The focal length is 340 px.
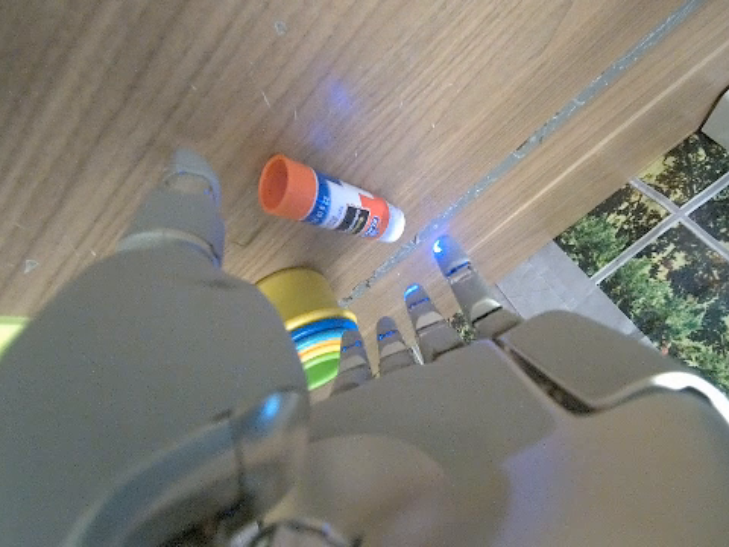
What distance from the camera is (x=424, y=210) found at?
271mm

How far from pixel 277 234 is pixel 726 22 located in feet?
1.270

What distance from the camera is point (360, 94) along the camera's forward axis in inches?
6.65

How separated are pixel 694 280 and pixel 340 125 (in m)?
0.462

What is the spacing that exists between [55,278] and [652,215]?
580 mm

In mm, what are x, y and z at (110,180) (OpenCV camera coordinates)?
(-104, -35, 149)

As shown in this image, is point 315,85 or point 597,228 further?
point 597,228

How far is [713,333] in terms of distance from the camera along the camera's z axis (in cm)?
36.2

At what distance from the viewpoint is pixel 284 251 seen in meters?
0.233

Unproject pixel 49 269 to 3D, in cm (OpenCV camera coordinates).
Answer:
(-14.4, -0.1, 16.8)

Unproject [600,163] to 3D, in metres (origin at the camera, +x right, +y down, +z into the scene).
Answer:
(0.258, -0.110, 0.356)

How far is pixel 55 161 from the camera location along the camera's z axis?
136 millimetres

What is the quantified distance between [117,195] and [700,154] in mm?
601

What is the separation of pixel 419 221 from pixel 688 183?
1.287 ft

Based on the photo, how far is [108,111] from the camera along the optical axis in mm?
131

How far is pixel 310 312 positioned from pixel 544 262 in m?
0.393

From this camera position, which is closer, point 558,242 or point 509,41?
point 509,41

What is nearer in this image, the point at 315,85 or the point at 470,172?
the point at 315,85

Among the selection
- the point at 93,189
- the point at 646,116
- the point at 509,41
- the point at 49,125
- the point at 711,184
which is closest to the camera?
the point at 49,125

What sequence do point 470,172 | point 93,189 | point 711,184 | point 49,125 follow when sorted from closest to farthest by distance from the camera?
point 49,125
point 93,189
point 470,172
point 711,184

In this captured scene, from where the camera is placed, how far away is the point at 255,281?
9.61 inches

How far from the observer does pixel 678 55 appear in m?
0.265

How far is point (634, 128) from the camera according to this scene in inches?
12.86
